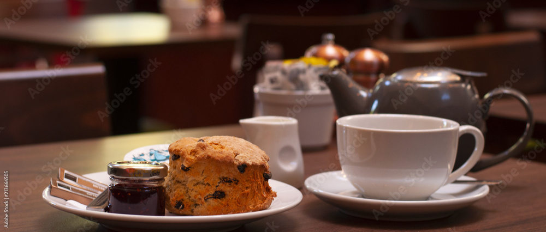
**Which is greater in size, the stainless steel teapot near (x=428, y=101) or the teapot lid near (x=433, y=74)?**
the stainless steel teapot

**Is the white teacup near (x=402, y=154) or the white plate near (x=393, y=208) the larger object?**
the white plate

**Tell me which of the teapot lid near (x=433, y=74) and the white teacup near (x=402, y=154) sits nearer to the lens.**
the white teacup

